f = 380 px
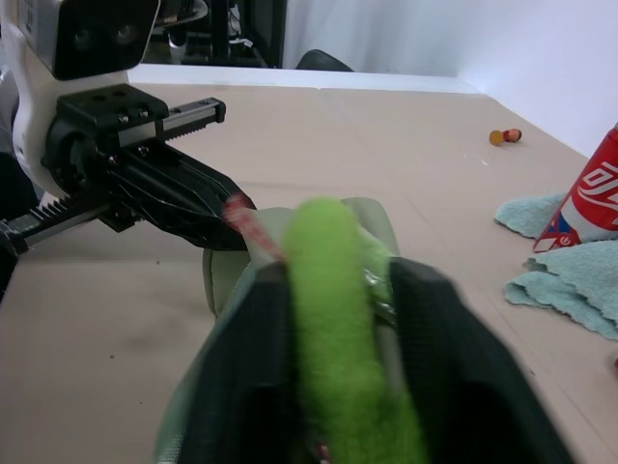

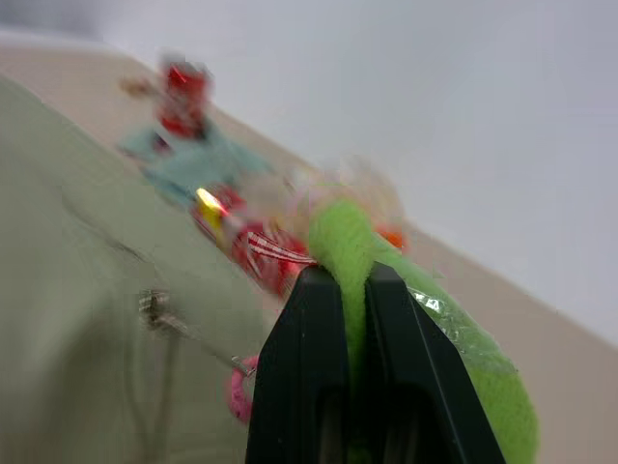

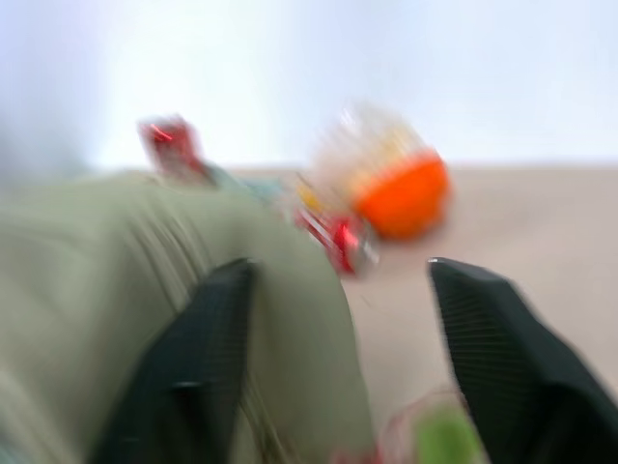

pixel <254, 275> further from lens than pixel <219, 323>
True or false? true
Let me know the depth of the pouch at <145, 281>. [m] 0.093
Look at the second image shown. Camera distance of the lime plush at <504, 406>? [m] 0.082
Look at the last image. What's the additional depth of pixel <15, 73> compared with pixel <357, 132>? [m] 0.539
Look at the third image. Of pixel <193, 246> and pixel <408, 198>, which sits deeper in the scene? pixel <408, 198>
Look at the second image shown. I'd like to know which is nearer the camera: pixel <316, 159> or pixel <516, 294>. pixel <516, 294>
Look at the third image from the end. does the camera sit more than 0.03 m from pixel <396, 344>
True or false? true
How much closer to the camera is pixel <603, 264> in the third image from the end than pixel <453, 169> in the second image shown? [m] 0.211
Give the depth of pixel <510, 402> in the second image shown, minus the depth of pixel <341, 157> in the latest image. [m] -0.242
